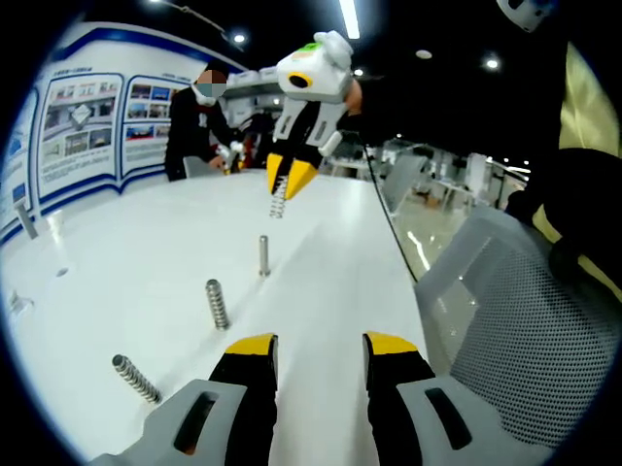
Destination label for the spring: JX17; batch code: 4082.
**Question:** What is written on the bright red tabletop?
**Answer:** The tabletop is white, not red.

**Question:** Which lies at the greater depth: the held spring at (280, 198) or the spot at pixel (314, 67)?
**Answer:** The held spring at (280, 198).

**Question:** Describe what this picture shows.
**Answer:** A wide-angle view over a white table with metal pins and springs on it, where a white and black gripper with yellow tips holds a spring, with people and wall display panels around the room.

**Question:** I want to know how far the spot at pixel (305, 103) is from the camera. A rough figure will do. Say it as you would aloud.
**Answer:** Twenty-two centimetres.

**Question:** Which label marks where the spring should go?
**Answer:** The spring should go to the place labelled JX17.

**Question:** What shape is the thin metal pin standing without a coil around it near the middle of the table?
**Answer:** It is a slim, upright cylinder.

